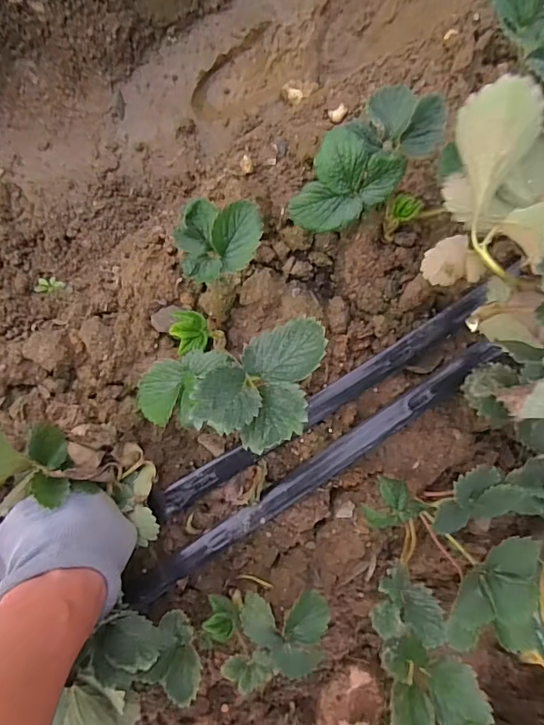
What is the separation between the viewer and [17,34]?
0.64 meters

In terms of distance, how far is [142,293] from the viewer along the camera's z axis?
0.42 metres

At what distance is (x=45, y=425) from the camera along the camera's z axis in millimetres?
383

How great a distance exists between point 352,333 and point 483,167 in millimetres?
182

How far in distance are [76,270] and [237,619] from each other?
473 mm

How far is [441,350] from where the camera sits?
42.7 centimetres

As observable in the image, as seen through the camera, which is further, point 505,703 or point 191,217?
point 505,703

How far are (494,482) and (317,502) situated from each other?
146 mm

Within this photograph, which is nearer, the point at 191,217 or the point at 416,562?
the point at 191,217

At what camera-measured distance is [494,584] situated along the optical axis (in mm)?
378

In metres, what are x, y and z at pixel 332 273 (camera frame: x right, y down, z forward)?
(0.053, -0.078, 0.424)

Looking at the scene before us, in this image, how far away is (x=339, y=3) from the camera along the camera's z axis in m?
0.74

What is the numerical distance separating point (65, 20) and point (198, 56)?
185mm

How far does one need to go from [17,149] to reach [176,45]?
28.2 centimetres

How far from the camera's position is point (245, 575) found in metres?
0.42

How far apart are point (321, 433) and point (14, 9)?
669 millimetres

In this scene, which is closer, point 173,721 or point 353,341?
point 353,341

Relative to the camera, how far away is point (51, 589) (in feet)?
0.97

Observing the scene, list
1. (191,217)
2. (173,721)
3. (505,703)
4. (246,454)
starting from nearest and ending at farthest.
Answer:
(191,217)
(246,454)
(173,721)
(505,703)

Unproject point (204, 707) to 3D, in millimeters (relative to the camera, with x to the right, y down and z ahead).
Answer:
(-73, 373, 523)

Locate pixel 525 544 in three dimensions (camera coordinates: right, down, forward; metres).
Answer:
(0.191, 0.138, 0.365)

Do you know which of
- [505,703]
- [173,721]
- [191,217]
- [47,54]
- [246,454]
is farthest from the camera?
[505,703]

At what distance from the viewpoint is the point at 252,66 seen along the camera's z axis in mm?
747
